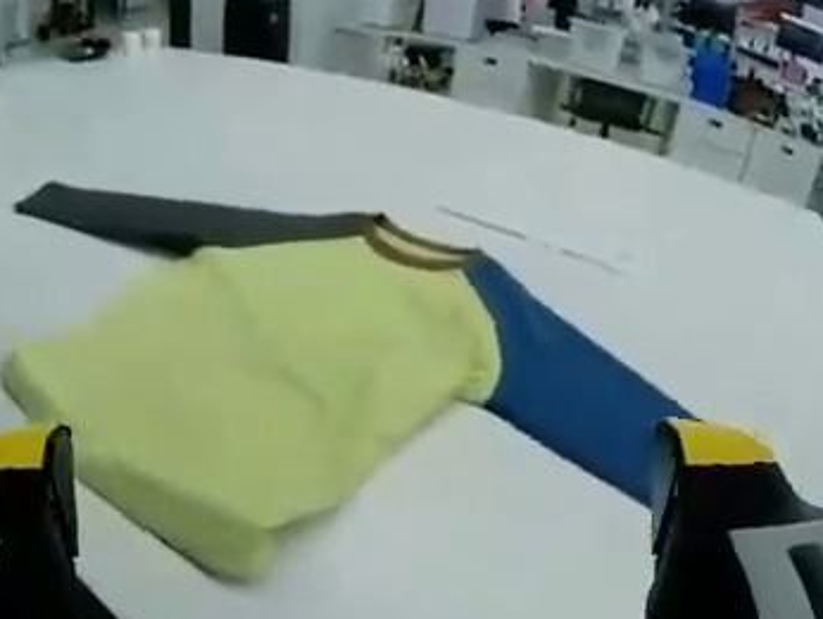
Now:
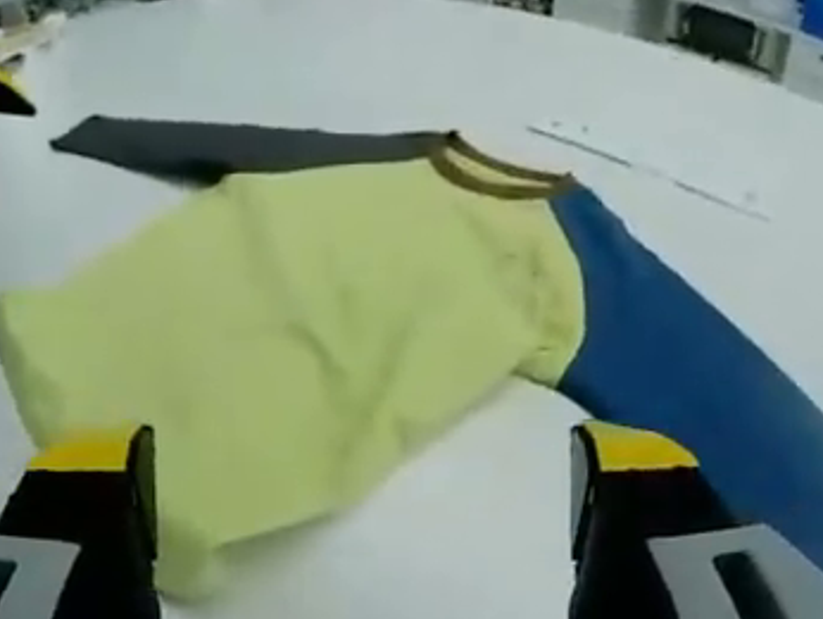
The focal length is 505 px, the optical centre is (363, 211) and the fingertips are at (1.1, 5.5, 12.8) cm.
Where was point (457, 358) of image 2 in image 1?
[409, 388]
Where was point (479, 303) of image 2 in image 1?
[418, 349]
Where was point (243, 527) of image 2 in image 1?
[280, 515]
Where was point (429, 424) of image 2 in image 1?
[396, 437]
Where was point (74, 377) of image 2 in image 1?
[93, 417]
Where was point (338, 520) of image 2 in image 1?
[340, 512]
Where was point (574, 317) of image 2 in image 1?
[492, 357]
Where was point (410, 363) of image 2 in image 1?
[374, 394]
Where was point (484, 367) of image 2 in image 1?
[428, 394]
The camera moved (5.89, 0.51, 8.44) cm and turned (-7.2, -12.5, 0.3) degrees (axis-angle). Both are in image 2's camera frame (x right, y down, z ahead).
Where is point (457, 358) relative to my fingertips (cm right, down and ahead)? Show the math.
In image 1: (409, 388)
Lens distortion: small
Without the rotation = (409, 388) rotated by (7.2, 12.5, -0.3) degrees = (521, 325)
Shift in x = 521 - 457 = 64 px
Pixels from centre = 521 - 363 = 158 px
Depth = (focal length · move right - pixels from centre · move ahead) / shift = (505 · 5.89 - 158 · 8.44) / 64 = (2974.45 - 1333.52) / 64 = 1640.93 / 64 = 25.6 cm
Right of the camera ≈ 5.0 cm
Down from the camera ≈ 7.8 cm
Offset = (right, down, depth) - fingertips = (5.0, 7.8, 25.6) - (1.1, 5.5, 12.8) = (3.9, 2.3, 12.8) cm
If I closed now, would that point be between the fingertips? no
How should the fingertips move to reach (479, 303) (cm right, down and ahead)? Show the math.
In image 1: (418, 349)
Lens distortion: small
Without the rotation = (418, 349) rotated by (7.2, 12.5, -0.3) degrees = (532, 287)
Shift in x = 532 - 479 = 53 px
Pixels from centre = 532 - 363 = 169 px
Depth = (focal length · move right - pixels from centre · move ahead) / shift = (505 · 5.89 - 169 · 8.44) / 53 = (2974.45 - 1426.36) / 53 = 1548.09 / 53 = 29.2 cm
Right of the camera ≈ 6.9 cm
Down from the camera ≈ 5.5 cm
Offset = (right, down, depth) - fingertips = (6.9, 5.5, 29.2) - (1.1, 5.5, 12.8) = (5.8, 0.0, 16.4) cm
If I closed now, would that point be between the fingertips? no
